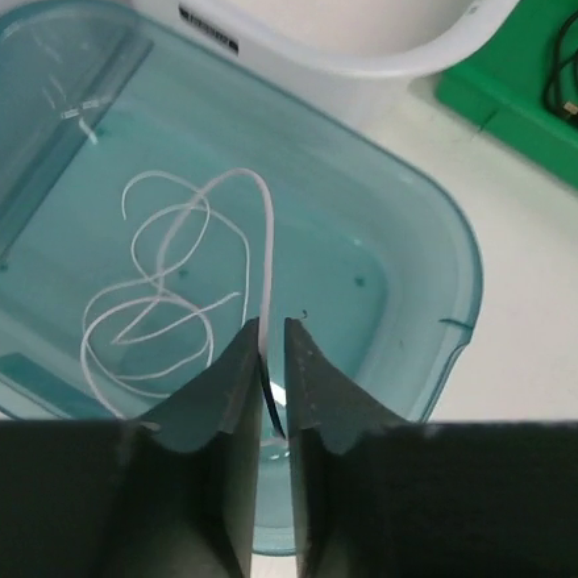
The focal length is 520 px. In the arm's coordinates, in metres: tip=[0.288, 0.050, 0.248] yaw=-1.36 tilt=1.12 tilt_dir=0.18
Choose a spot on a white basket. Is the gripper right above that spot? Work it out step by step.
White basket: pixel (337, 24)
Going straight down, the gripper lands at: (258, 368)
Gap right in the picture ≈ 0.065 m
Gap up in the picture ≈ 0.294 m
Picture right, in the arm's axes = (cos(yaw), sin(yaw)) = (cos(-1.36), sin(-1.36)) = (0.209, -0.978)
Picture up, in the arm's axes = (-sin(yaw), cos(yaw)) = (0.978, 0.209)
Move = gap right · picture right + gap up · picture up = 0.065 · (0.209, -0.978) + 0.294 · (0.978, 0.209) = (0.301, -0.002) m
Target = tip + move = (0.288, 0.050) + (0.301, -0.002) = (0.589, 0.048) m
Distance to move = √(0.301² + (-0.002)²) = 0.301 m
Lined up (within 0.02 m)? 0.301 ≥ 0.02, so no
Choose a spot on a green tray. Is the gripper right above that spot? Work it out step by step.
Green tray: pixel (493, 90)
Going straight down, the gripper lands at: (258, 368)
Gap right in the picture ≈ 0.170 m
Gap up in the picture ≈ 0.200 m
Picture right, in the arm's axes = (cos(yaw), sin(yaw)) = (cos(-1.36), sin(-1.36)) = (0.209, -0.978)
Picture up, in the arm's axes = (-sin(yaw), cos(yaw)) = (0.978, 0.209)
Move = gap right · picture right + gap up · picture up = 0.170 · (0.209, -0.978) + 0.200 · (0.978, 0.209) = (0.231, -0.124) m
Target = tip + move = (0.288, 0.050) + (0.231, -0.124) = (0.519, -0.074) m
Distance to move = √(0.231² + (-0.124)²) = 0.262 m
Lined up (within 0.02 m)? 0.262 ≥ 0.02, so no
